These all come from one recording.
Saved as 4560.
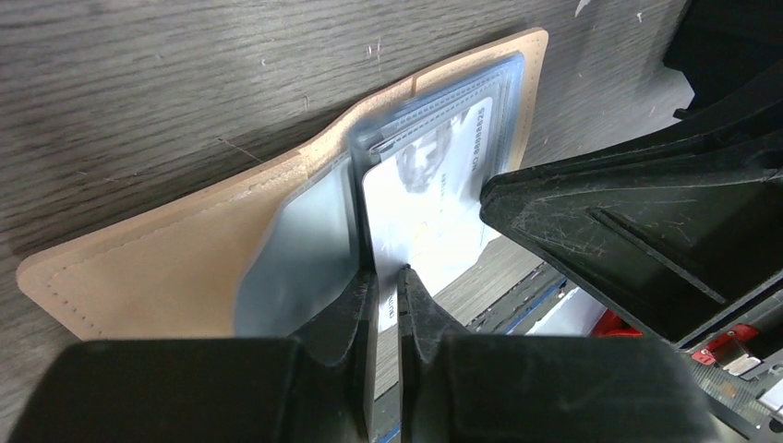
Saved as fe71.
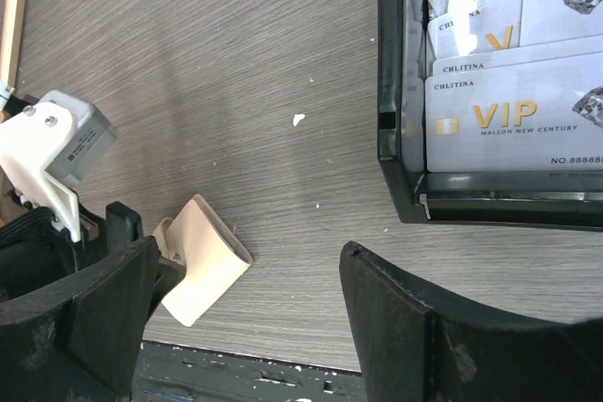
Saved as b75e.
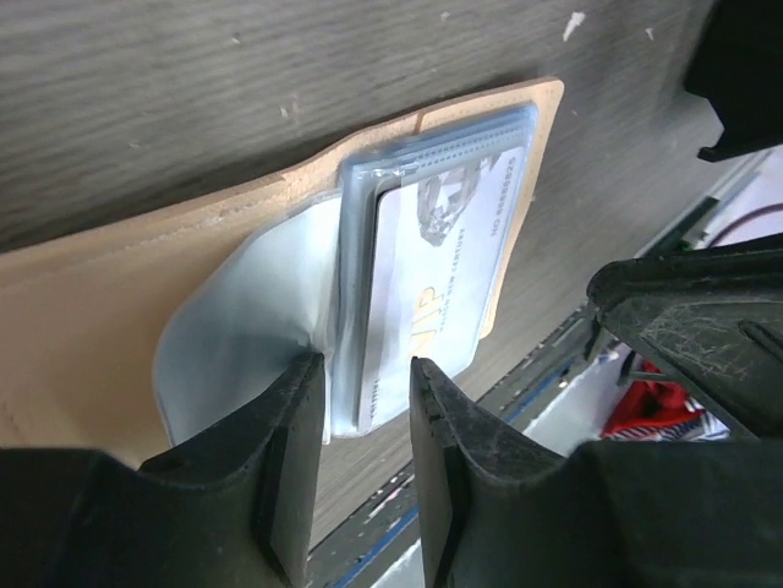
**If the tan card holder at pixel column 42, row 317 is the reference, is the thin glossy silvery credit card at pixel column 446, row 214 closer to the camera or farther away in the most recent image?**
farther

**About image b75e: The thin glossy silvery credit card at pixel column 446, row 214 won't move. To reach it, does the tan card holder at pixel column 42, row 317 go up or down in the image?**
up

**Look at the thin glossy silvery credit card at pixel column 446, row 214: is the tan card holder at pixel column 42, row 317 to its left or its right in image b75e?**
left

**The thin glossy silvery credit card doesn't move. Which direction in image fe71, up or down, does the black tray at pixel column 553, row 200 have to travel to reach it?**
up

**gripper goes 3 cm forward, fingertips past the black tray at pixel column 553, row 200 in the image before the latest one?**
yes

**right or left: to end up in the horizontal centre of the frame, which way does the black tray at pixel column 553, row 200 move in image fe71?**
left

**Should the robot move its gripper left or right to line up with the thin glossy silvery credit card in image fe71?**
right

